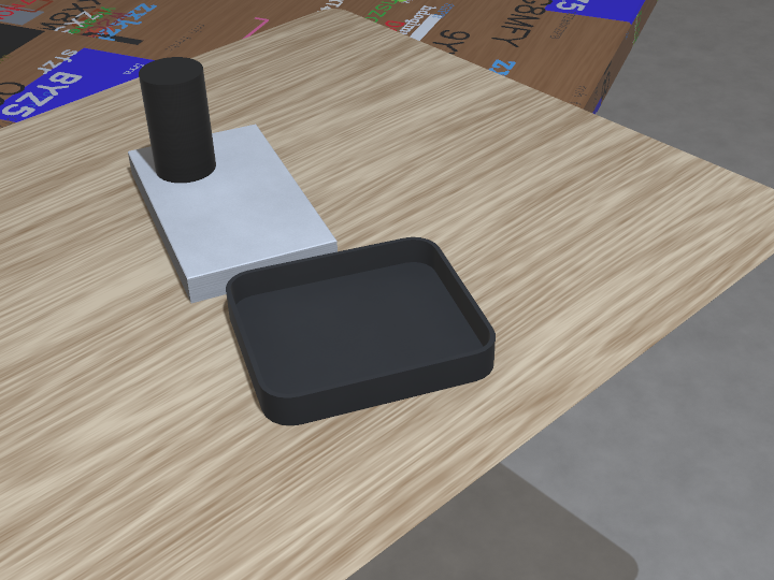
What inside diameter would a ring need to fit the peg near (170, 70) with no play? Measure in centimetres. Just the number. 3.4
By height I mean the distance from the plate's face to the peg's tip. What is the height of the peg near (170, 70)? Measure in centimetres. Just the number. 6.0
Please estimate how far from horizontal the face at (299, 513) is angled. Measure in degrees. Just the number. 0
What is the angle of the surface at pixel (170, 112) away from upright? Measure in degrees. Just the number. 0
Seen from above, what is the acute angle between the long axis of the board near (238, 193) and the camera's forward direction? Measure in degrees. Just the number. 22
